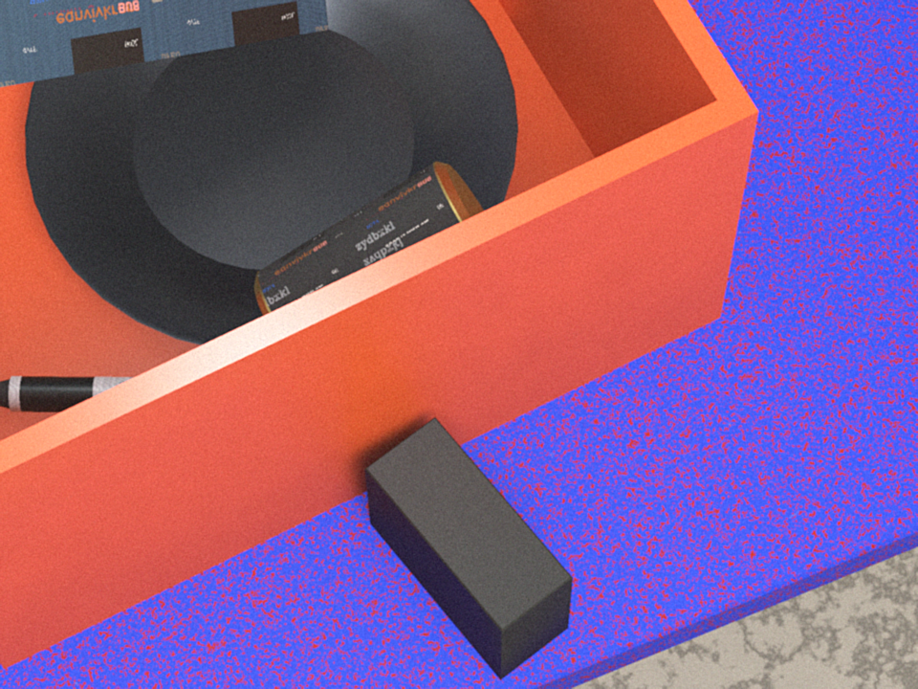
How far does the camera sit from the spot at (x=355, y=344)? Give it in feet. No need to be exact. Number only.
4
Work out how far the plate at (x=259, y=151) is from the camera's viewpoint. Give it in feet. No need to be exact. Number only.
5
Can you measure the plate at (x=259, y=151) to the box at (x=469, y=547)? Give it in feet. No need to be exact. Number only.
1
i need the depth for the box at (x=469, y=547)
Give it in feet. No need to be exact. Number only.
4
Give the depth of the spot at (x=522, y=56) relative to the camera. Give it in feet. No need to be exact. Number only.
5
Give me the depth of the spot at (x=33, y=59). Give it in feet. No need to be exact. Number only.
5
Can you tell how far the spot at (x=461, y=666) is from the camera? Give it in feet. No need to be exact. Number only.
5
